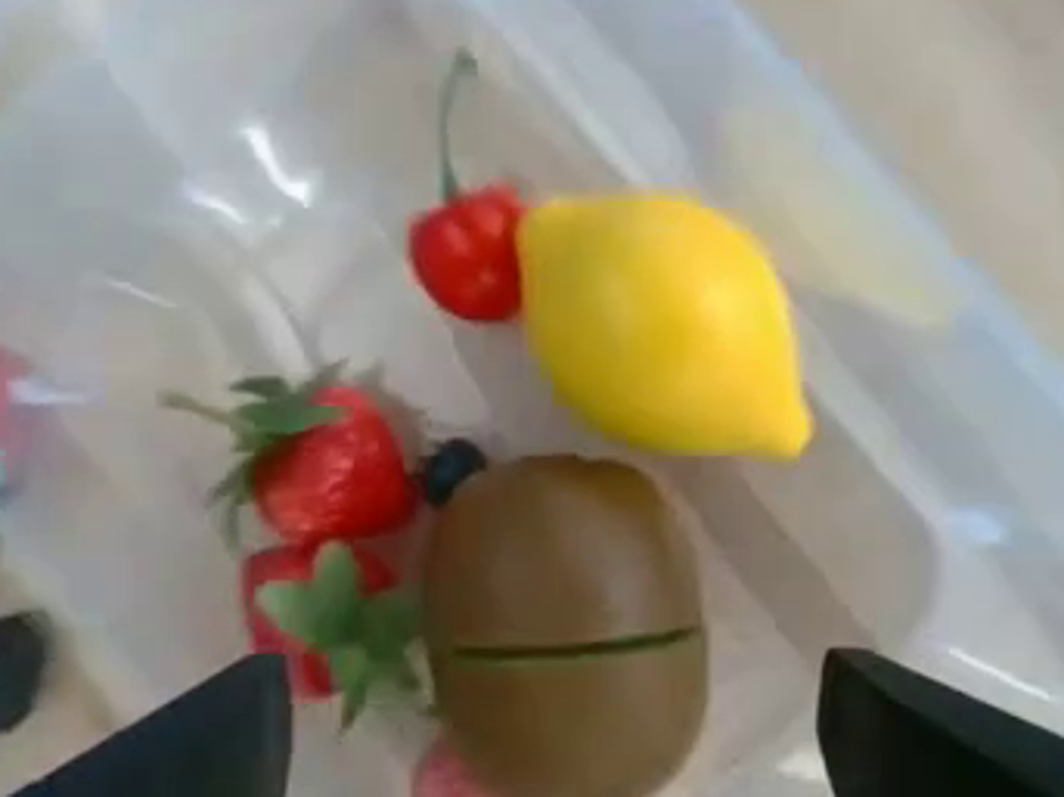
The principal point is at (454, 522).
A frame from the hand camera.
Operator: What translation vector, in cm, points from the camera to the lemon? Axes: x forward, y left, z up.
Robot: (16.9, -3.3, 3.3)
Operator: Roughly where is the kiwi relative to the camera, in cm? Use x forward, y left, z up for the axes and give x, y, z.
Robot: (16.5, -1.6, -2.5)
